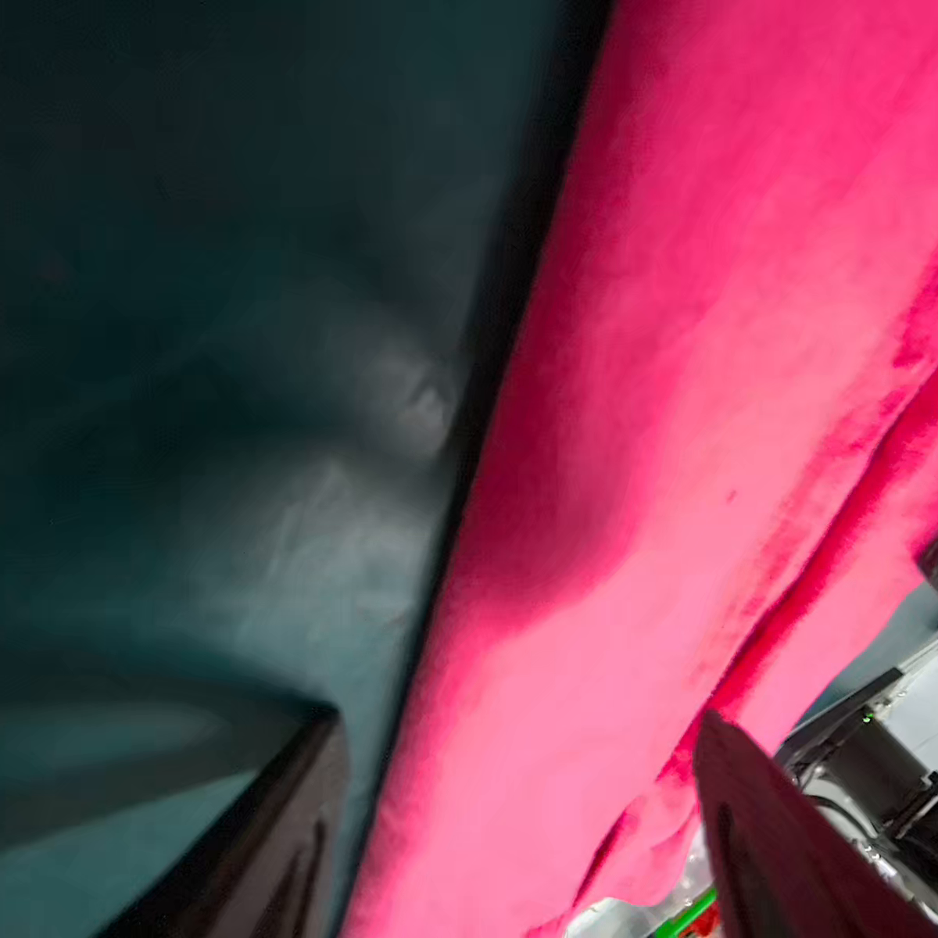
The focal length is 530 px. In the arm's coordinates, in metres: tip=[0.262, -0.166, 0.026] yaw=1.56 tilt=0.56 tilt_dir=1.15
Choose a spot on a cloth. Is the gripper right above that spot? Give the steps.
Cloth: pixel (714, 406)
Spot straight below the gripper: (493, 695)
Error right in the picture ~ 0.049 m
Error up in the picture ~ 0.047 m
Picture right, in the arm's axes = (cos(yaw), sin(yaw)) = (cos(1.56), sin(1.56)) = (0.011, 1.000)
Picture up, in the arm's axes = (-sin(yaw), cos(yaw)) = (-1.000, 0.011)
Move = error right * picture right + error up * picture up = 0.049 * (0.011, 1.000) + 0.047 * (-1.000, 0.011) = (-0.046, 0.050) m
Goal = tip + move = (0.262, -0.166) + (-0.046, 0.050) = (0.216, -0.116) m
Distance to move = sqrt((-0.046)**2 + 0.050**2) = 0.068 m
Lined up (within 0.02 m)? 0.068 >= 0.02, so no
